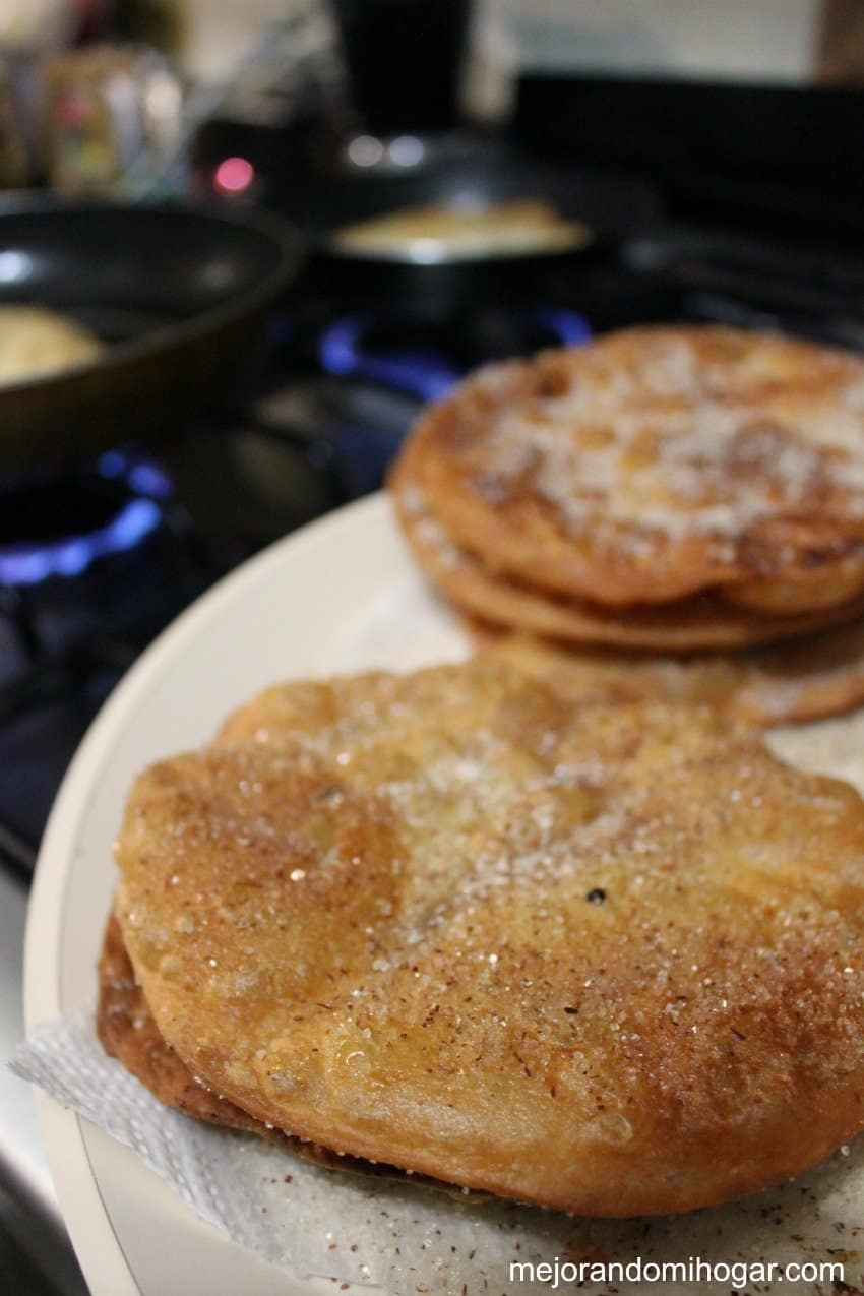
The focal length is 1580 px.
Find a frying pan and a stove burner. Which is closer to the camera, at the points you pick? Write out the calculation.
Frying pan: pixel (458, 187), depth: about 100.2 cm
Stove burner: pixel (440, 344), depth: about 88.2 cm
Compare the depths: 88.2 < 100.2
Answer: stove burner
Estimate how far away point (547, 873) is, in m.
0.509
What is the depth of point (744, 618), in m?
0.604
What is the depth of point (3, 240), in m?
0.873
